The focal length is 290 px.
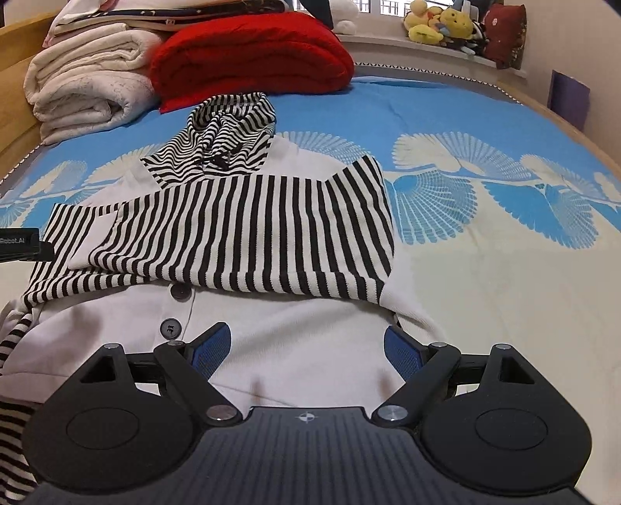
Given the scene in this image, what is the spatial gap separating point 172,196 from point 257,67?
537mm

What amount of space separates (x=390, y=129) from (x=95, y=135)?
0.869 metres

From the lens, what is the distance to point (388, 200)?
0.342 metres

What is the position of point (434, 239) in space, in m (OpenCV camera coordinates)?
(0.150, -0.026, 0.320)

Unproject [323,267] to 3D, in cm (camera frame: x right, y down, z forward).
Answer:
(1.5, 0.6, 28.0)

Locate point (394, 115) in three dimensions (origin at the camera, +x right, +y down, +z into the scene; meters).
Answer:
(0.206, -0.344, 0.608)

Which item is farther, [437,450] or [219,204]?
[219,204]

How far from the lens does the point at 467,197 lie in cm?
37.9

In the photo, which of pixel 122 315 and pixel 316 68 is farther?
pixel 316 68

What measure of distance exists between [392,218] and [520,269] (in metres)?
0.174

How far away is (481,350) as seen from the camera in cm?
22.1

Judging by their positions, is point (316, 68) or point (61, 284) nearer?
point (61, 284)

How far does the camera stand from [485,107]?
28.88 inches

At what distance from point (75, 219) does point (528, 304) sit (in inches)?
24.56

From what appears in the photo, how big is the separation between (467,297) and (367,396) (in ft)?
0.487

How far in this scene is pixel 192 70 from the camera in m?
0.645

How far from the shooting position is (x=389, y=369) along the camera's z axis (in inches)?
8.34

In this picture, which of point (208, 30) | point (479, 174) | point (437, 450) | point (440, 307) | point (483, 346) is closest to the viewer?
point (437, 450)

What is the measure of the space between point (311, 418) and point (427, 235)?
0.312 metres

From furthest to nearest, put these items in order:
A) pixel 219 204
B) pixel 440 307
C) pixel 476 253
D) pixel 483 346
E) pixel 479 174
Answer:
pixel 479 174 → pixel 219 204 → pixel 476 253 → pixel 440 307 → pixel 483 346

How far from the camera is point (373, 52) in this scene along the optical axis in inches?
40.02

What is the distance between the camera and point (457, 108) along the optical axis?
69.2 centimetres

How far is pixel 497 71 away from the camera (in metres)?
0.988
